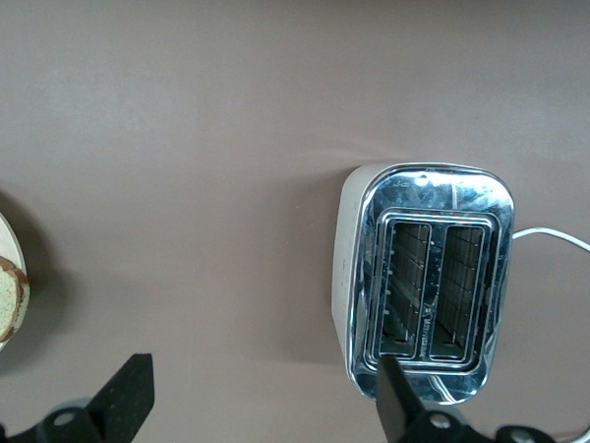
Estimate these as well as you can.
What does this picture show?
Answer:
It shows a toaster on a plain surface, with a partly visible plate of bread at the left and black gripper fingers at the bottom.
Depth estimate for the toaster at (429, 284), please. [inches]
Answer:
approx. 14.7 inches
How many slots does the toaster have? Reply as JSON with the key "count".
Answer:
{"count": 2}
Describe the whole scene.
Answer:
A toaster with a shiny metal top and pale sides stands on a plain greyish-beige surface, with a white cord running off to the right. At the left edge, part of a pale plate holding bread is visible. Two black gripper fingers reach in from the bottom of the picture.
